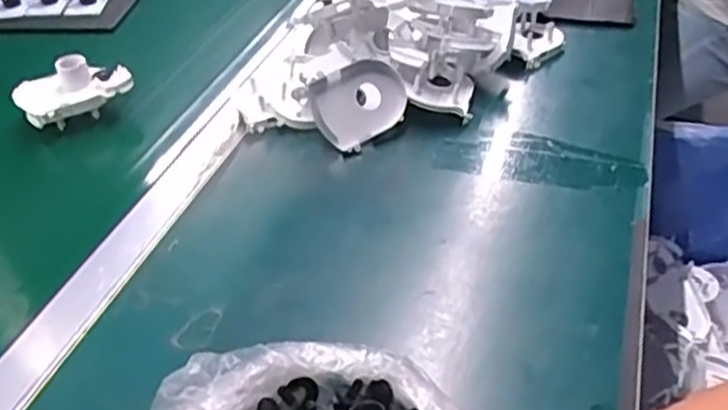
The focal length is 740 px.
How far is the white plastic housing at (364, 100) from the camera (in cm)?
66.0
